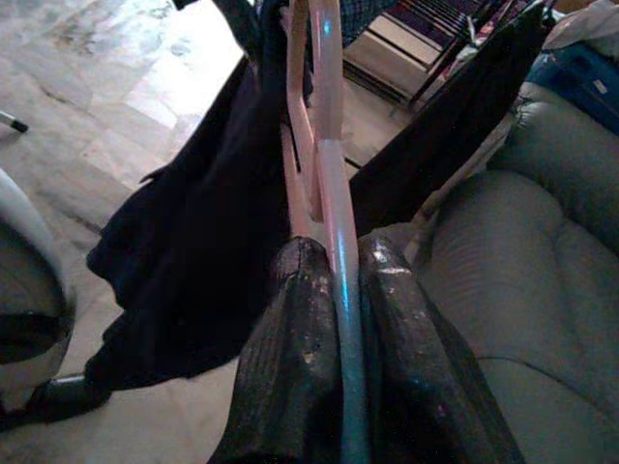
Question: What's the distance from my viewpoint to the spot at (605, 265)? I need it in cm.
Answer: 83 centimeters

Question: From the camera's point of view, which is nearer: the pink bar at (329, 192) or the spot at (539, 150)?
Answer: the pink bar at (329, 192)

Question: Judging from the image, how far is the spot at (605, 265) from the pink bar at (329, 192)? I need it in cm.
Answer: 99 centimeters

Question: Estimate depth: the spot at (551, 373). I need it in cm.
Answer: 52 centimeters

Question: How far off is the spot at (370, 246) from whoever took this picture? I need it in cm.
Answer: 8 centimeters

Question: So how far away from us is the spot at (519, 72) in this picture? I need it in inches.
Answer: 29 inches

